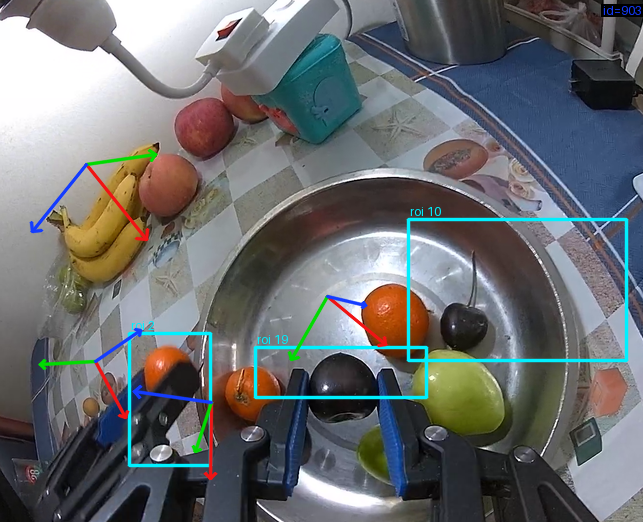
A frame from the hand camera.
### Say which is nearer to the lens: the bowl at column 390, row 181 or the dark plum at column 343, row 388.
dark plum

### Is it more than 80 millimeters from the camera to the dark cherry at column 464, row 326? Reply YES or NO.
YES.

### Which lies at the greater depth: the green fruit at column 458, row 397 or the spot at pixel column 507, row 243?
spot at pixel column 507, row 243

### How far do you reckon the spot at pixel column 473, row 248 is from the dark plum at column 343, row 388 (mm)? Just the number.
119

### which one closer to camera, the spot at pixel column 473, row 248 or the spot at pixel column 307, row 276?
spot at pixel column 473, row 248

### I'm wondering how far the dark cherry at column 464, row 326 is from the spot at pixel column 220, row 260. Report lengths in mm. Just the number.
205

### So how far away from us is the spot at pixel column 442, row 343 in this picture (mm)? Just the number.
160

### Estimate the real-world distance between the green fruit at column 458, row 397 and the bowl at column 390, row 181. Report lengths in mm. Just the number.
132

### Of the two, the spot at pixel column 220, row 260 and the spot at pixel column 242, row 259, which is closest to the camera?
spot at pixel column 242, row 259

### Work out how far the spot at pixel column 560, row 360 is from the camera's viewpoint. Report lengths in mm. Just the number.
105

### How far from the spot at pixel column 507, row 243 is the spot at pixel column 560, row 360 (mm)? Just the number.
69

